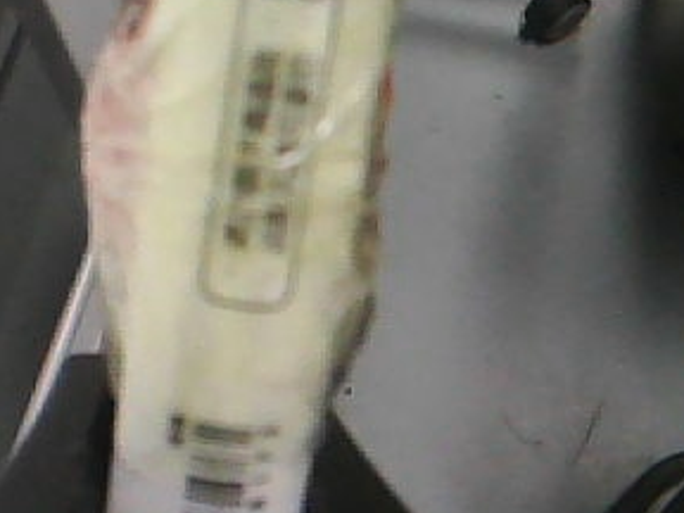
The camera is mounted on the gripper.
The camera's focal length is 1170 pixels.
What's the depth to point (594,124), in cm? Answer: 111.9 centimeters, roughly.
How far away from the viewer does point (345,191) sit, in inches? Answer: Close to 2.8 inches.
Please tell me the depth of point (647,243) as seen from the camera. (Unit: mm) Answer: Maybe 1084 millimeters.
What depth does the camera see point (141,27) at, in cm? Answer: Estimated at 7.0 centimeters.
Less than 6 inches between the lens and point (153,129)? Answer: Yep
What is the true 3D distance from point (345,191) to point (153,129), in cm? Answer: I get 1.2 centimeters.
